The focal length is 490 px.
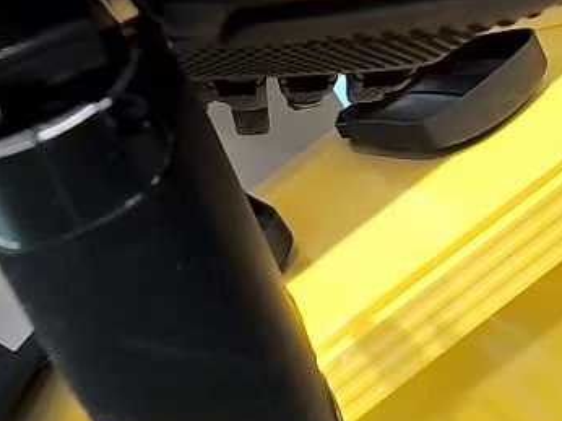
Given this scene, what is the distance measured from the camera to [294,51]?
6.9cm

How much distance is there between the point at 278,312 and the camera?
7.7 centimetres

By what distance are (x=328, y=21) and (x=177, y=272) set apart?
37 mm

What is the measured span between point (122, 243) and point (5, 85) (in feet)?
0.075

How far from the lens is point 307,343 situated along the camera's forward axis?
0.294ft

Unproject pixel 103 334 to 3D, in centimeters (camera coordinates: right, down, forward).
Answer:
(-2.4, 1.6, 6.4)

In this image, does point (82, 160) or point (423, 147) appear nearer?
point (82, 160)

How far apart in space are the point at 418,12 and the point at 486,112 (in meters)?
0.372

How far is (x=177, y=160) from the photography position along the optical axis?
0.060 meters

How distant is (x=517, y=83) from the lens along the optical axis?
0.401 meters

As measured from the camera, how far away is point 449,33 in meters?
0.065

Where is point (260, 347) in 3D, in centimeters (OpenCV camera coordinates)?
(-0.3, 2.0, 7.3)

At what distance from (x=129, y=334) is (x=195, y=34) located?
40mm

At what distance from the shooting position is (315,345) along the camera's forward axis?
1.007 feet

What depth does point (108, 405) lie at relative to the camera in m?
0.069

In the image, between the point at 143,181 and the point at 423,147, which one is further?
the point at 423,147

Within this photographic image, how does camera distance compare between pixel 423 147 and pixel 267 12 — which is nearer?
pixel 267 12

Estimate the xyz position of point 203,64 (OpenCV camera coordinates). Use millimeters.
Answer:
(-11, -22, 71)

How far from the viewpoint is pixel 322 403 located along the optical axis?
0.288 ft
